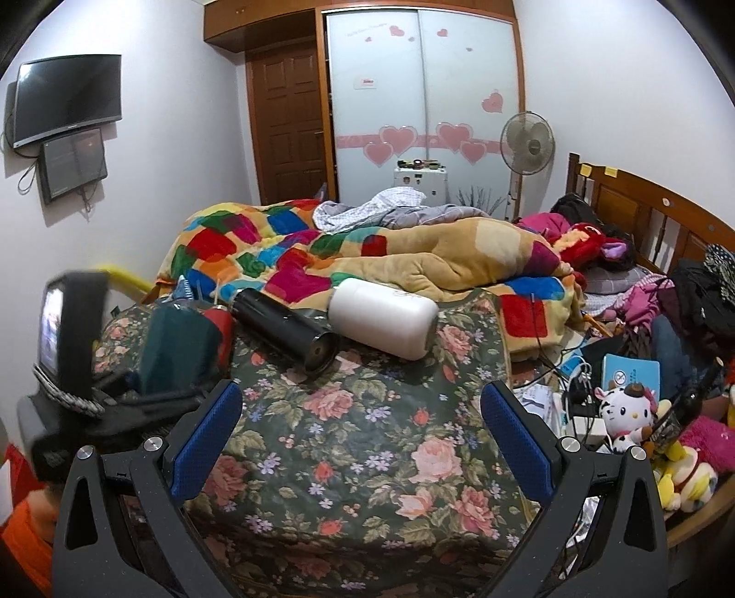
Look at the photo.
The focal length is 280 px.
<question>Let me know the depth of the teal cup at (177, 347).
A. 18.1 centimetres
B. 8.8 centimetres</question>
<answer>A. 18.1 centimetres</answer>
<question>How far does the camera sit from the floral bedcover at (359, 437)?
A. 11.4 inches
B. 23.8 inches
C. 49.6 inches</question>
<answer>A. 11.4 inches</answer>
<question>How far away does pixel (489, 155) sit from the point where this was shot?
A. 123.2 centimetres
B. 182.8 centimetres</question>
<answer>B. 182.8 centimetres</answer>
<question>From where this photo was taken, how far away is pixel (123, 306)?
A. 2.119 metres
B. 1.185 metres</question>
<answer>B. 1.185 metres</answer>
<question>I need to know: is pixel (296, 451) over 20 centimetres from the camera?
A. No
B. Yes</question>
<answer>B. Yes</answer>
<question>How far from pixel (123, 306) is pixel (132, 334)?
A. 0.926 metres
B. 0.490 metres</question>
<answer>A. 0.926 metres</answer>
